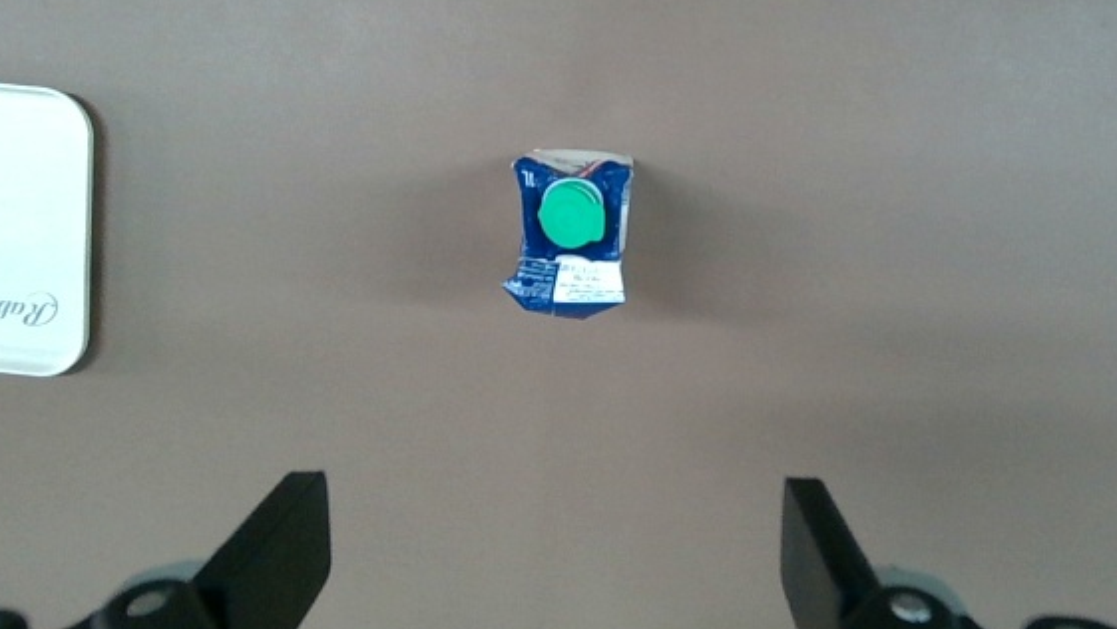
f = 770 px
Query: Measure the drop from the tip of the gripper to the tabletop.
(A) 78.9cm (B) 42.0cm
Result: (B)
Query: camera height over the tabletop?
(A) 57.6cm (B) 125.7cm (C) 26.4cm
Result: (A)
